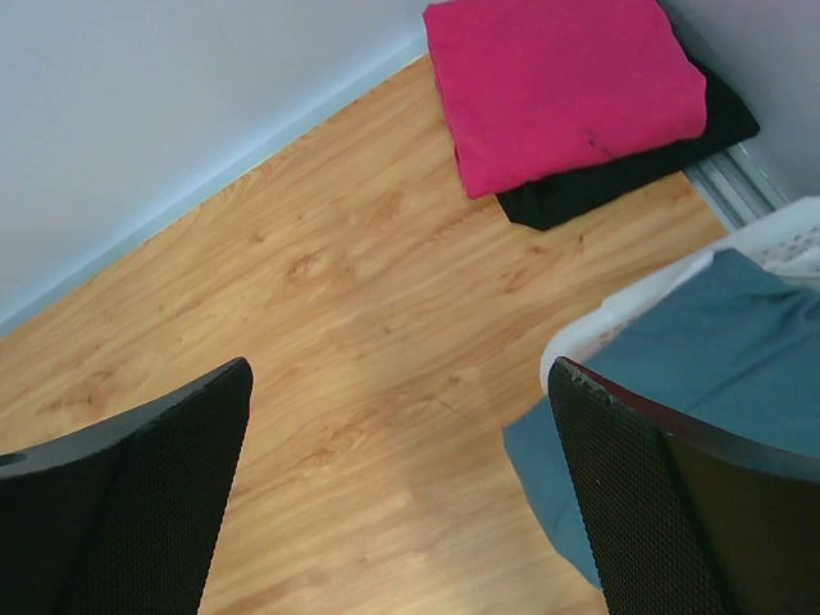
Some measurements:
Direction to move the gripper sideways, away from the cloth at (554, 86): left.
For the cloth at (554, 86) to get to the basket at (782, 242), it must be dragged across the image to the right.
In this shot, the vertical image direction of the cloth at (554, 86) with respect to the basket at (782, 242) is up.
